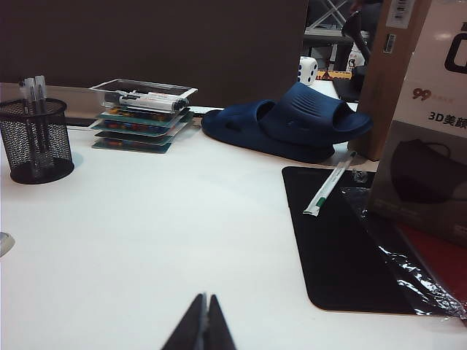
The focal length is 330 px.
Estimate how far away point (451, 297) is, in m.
0.312
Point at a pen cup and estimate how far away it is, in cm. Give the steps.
Location: (36, 142)
Endpoints: (31, 106), (41, 183)
Size in pixels = sqrt((41 - 31)^2 + (183 - 106)^2) = 78 px
Actual size ≈ 11.1 cm
Depth = focal length * actual size / size in pixels = 330 * 11.1 / 78 = 47.0 cm
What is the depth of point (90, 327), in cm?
26.7
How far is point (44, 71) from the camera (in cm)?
74.7
